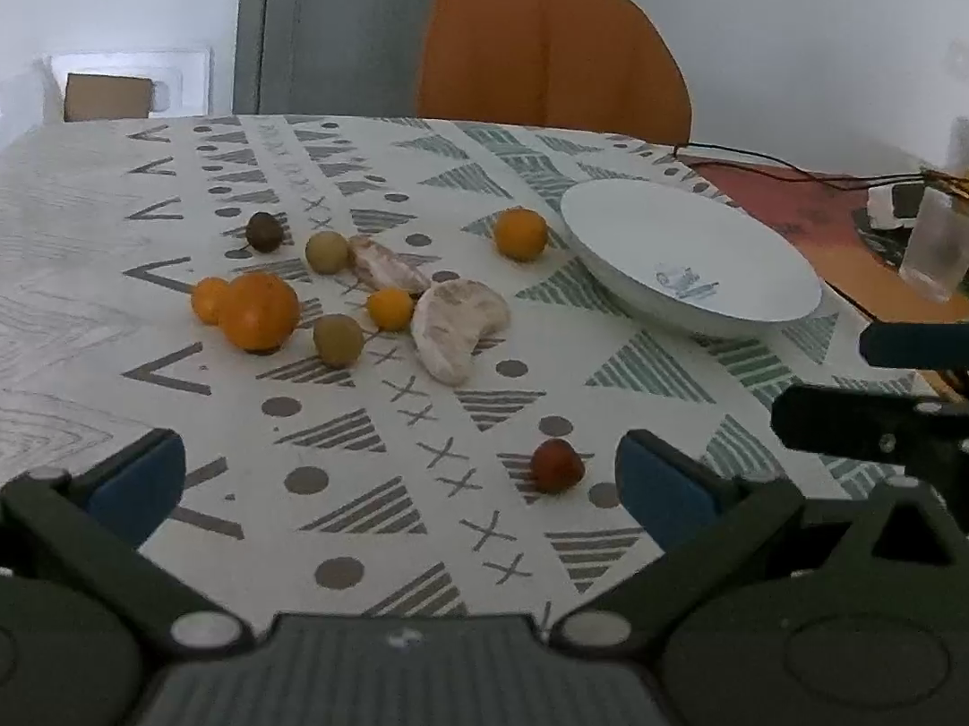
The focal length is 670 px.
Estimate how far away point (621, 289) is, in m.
0.406
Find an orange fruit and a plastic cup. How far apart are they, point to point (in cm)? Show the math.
Orange fruit: at (257, 307), depth ≈ 33.3 cm
Plastic cup: at (948, 234), depth ≈ 52.5 cm
Offset in the image plane ≈ 64.8 cm
Depth offset = 52.5 − 33.3 = 19.2 cm
Straight-line distance = √(offset in the image plane² + depth offset²) = √(64.8² + 19.2²) = 67.6 cm
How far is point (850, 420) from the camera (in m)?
0.148
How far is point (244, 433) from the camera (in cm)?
29.3
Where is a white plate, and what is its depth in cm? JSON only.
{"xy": [685, 259], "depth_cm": 50.1}
